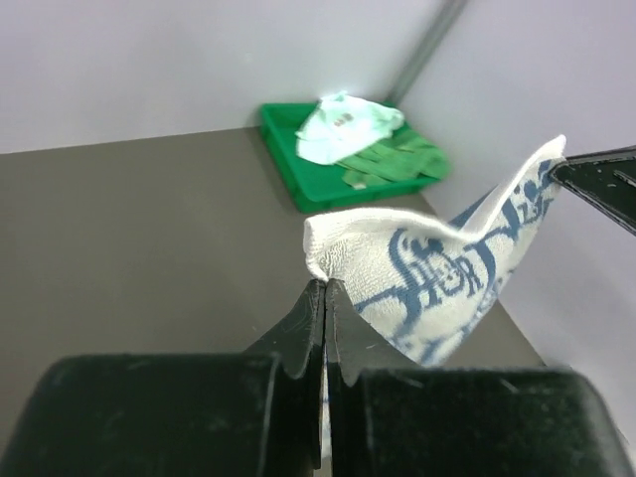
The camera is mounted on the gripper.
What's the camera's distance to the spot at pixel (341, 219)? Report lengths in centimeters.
about 15 centimeters
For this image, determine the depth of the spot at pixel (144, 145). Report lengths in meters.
about 0.69 meters
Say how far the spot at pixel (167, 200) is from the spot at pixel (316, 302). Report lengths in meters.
about 0.60 meters
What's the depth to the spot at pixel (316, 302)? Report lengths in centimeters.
about 12 centimeters
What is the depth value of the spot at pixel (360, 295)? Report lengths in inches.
about 6 inches
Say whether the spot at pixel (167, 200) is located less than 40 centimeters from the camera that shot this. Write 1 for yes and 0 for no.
0
